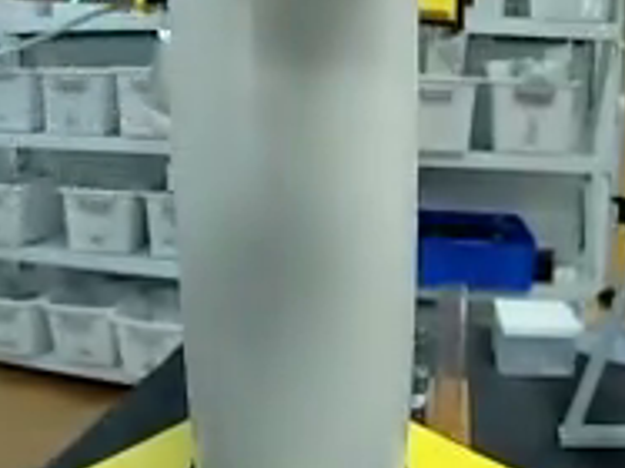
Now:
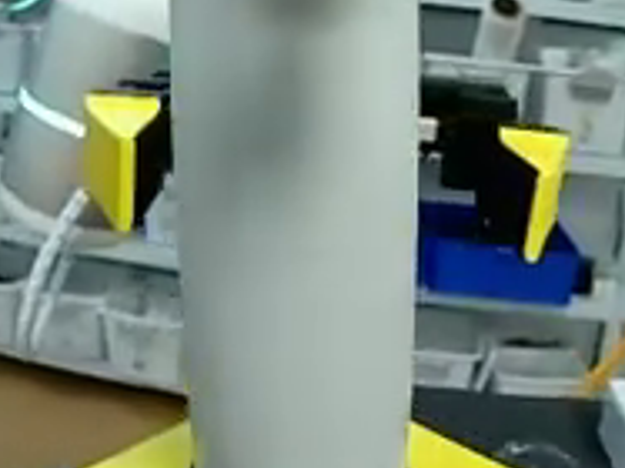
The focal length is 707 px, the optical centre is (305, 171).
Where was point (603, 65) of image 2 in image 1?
[540, 72]
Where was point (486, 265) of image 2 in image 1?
[446, 258]
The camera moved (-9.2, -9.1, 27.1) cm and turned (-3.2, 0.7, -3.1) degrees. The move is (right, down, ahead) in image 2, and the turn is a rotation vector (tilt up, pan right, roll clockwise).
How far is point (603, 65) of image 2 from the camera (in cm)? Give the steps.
Same point in image 1: (540, 72)
Lens distortion: too large to triangulate
Depth by eye ≈ 169.0 cm
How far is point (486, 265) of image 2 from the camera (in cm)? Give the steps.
Same point in image 1: (446, 258)
Lens distortion: small
Without the rotation = (446, 258) rotated by (3.2, -0.7, 3.1) degrees = (432, 225)
Shift in x = 432 - 486 = -54 px
Pixels from centre = 432 - 305 = 127 px
Depth = (focal length * move right - pixels from centre * move ahead) / shift = (707 * (-9.2) - 127 * 27.1) / (-54) = (-6504.4 - 3441.7) / (-54) = -9946.1 / (-54) = 184.2 cm
